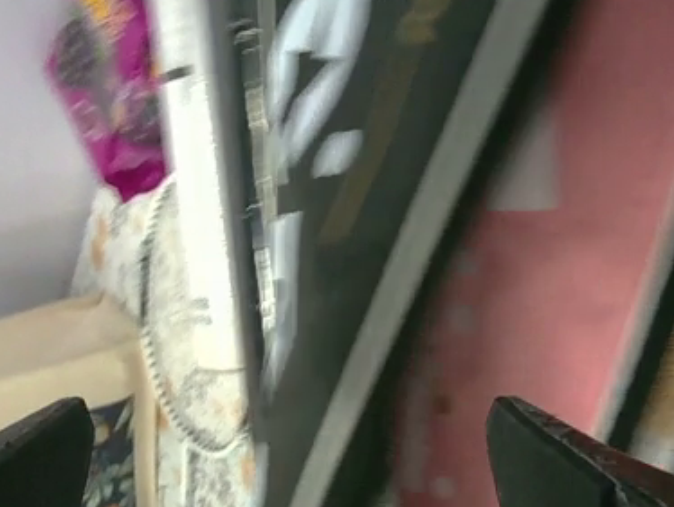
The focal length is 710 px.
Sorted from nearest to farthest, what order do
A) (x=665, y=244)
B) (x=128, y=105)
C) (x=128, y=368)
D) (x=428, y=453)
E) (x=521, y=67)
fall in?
(x=665, y=244), (x=521, y=67), (x=428, y=453), (x=128, y=105), (x=128, y=368)

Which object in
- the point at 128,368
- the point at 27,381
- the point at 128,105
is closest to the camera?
the point at 128,105

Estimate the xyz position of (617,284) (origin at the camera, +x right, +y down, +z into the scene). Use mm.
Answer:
(95, 11, 245)

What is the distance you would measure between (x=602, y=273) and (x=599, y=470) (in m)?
0.158

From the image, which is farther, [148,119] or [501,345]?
[148,119]

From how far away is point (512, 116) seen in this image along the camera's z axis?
0.853 ft

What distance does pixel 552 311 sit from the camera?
0.855 ft

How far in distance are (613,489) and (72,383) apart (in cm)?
61.3

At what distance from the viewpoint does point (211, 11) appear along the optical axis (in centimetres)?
39.4

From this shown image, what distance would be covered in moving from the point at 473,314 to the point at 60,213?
0.606m

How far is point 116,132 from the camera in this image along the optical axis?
533mm

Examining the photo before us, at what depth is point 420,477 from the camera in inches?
12.50

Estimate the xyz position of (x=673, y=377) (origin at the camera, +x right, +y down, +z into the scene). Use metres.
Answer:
(0.127, 0.047, 0.270)

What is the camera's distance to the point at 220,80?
0.399 m

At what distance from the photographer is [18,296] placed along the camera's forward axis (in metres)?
0.853

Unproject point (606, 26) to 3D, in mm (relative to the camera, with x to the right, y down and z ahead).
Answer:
(86, -72, 239)

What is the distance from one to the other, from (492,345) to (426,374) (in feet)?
0.131

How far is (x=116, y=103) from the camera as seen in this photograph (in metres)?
0.522

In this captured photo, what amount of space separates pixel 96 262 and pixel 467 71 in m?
0.616

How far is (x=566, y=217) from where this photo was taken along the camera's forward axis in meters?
0.254

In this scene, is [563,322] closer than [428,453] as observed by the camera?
Yes

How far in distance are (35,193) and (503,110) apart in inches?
23.39

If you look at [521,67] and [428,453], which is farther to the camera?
[428,453]
